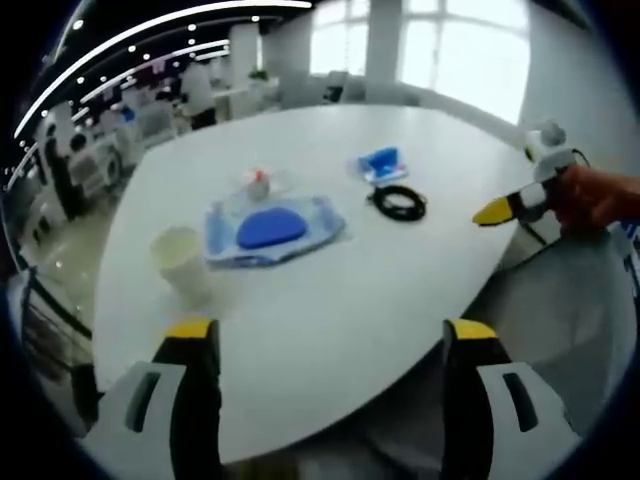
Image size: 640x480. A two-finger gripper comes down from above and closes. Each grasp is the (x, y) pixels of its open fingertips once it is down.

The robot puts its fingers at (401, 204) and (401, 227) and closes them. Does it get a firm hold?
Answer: Yes

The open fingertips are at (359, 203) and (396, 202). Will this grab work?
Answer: Yes

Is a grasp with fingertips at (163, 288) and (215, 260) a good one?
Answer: Yes

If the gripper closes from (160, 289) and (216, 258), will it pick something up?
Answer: Yes

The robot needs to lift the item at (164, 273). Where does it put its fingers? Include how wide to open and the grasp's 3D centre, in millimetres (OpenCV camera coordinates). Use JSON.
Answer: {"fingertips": [[159, 283], [210, 243]], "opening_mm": 86, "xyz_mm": [-173, 34, 212]}

